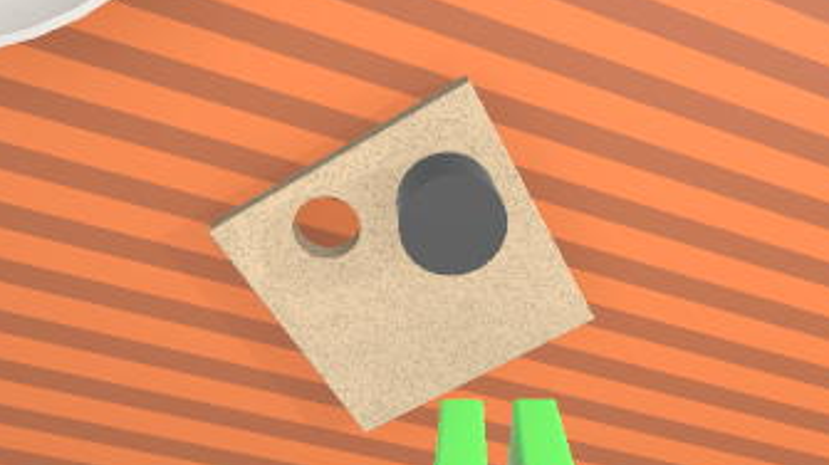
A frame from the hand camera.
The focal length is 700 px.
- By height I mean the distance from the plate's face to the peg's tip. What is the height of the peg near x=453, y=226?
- 2.1 cm
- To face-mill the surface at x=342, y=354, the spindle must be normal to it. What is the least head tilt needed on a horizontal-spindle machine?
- 90 degrees
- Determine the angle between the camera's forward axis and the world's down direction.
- 23 degrees
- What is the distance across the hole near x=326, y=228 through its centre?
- 2.1 cm
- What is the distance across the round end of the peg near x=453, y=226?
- 3.1 cm
